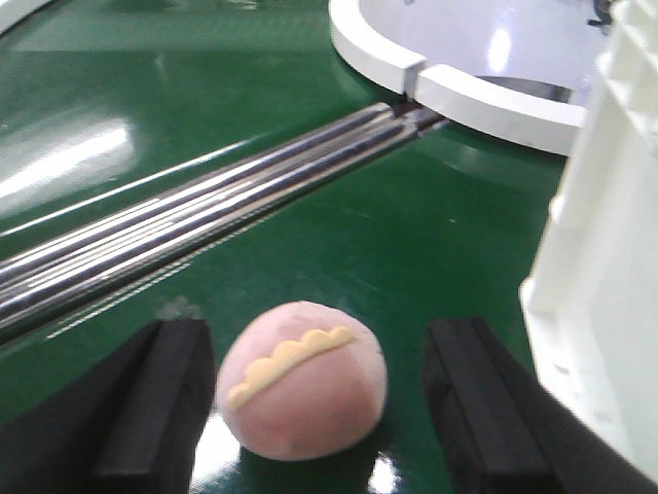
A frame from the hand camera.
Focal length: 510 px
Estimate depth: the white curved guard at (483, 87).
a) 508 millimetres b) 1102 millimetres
a) 508 millimetres
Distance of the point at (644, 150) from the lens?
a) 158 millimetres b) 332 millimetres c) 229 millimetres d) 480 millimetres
c) 229 millimetres
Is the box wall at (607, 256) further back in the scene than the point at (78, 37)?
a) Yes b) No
b) No
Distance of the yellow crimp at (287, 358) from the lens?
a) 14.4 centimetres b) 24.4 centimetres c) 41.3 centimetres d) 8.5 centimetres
b) 24.4 centimetres
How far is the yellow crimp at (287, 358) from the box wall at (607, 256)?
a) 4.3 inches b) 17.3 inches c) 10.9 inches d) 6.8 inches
d) 6.8 inches
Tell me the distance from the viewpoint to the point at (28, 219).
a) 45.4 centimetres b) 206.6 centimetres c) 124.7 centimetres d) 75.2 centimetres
a) 45.4 centimetres
